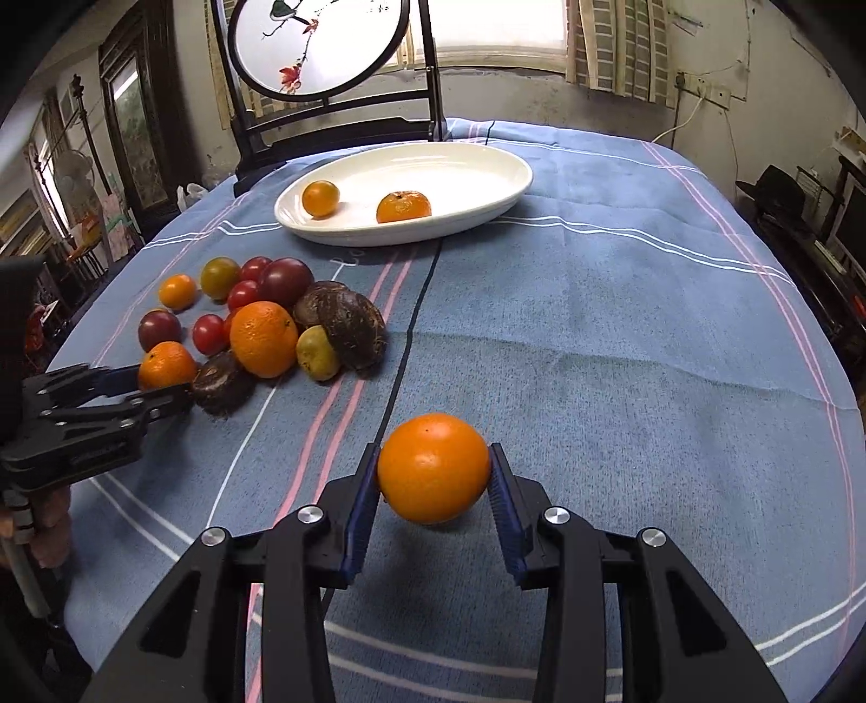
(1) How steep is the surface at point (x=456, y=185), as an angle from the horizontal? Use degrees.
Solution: 3
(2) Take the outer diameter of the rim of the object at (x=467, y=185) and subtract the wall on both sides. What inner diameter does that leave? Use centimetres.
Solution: 24.9
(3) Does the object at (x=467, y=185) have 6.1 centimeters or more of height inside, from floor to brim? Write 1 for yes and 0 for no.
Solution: 0
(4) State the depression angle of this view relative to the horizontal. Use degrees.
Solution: 48
